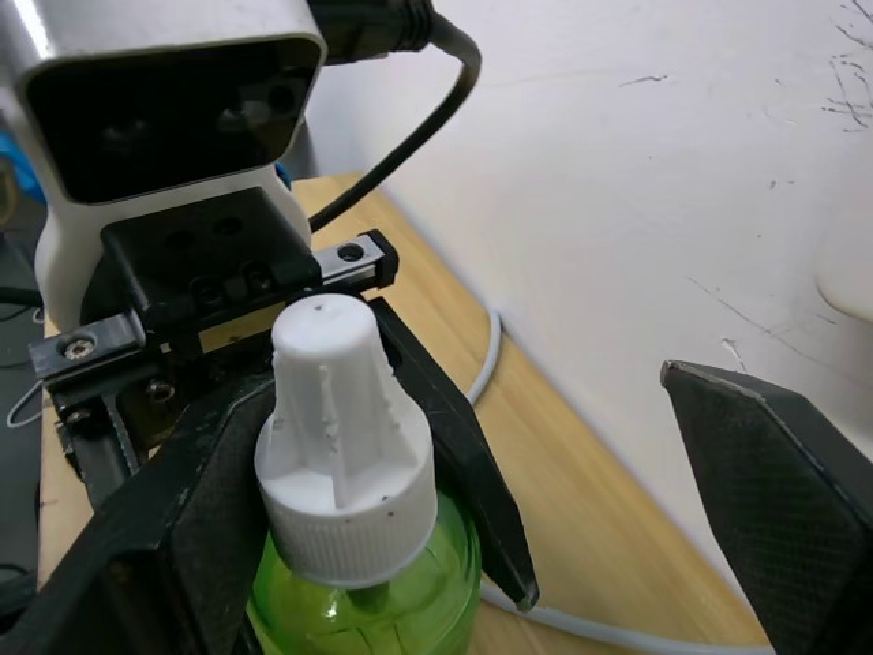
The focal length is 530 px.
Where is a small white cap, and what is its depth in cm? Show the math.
Location: (344, 456)
Opposite edges: (330, 295), (354, 586)
Apparent size = √((354 - 330)² + (586 - 295)²) = 292 px
Physical size ≈ 4.1 cm
Depth = focal length × physical size / apparent size = 530 × 4.1 / 292 = 7.4 cm
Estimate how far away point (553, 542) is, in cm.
31.0
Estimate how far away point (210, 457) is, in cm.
6.8
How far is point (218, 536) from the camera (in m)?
0.066
